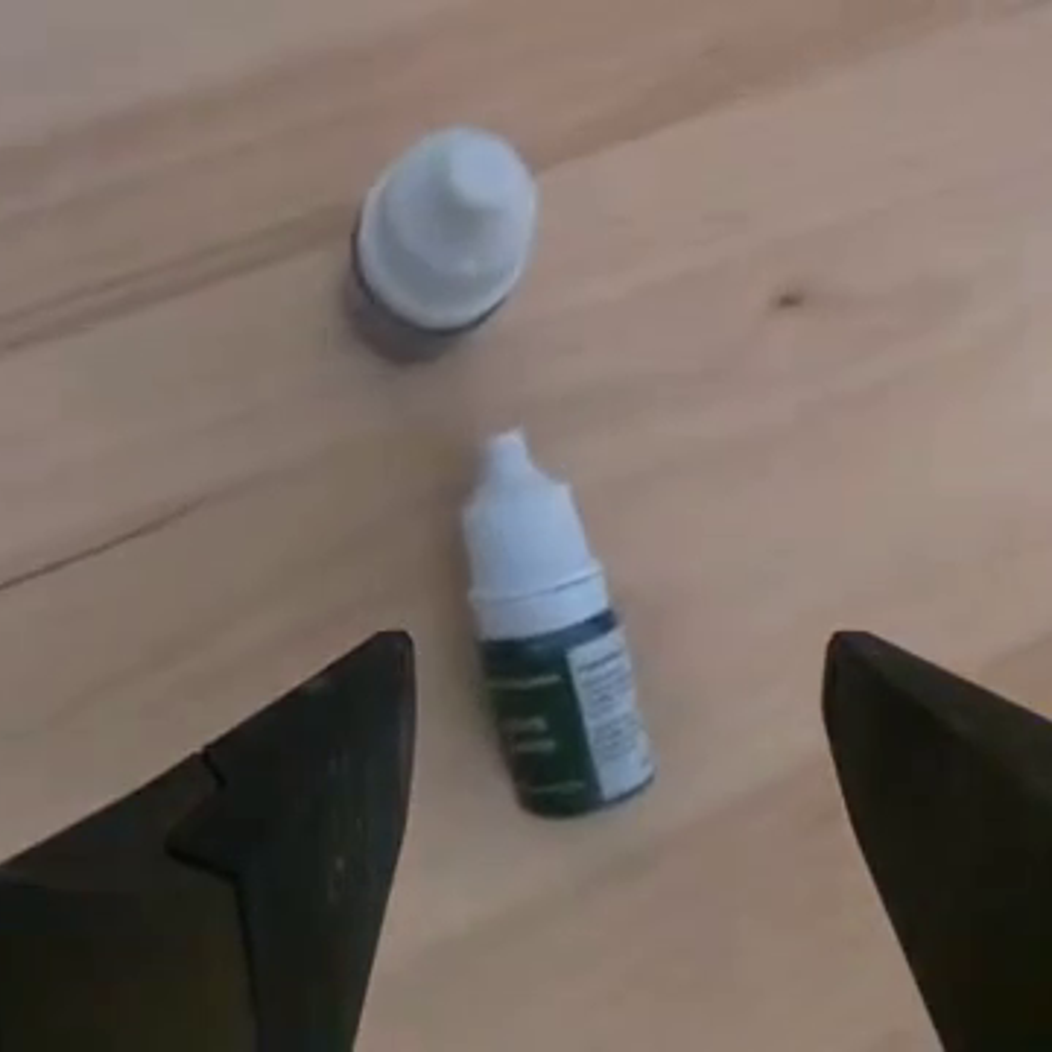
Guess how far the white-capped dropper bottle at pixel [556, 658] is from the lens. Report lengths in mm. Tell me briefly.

The white-capped dropper bottle at pixel [556, 658] sits 112 millimetres from the camera.

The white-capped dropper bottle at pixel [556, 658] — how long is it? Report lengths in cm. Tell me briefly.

Judging from the image, the white-capped dropper bottle at pixel [556, 658] is about 5 centimetres long.

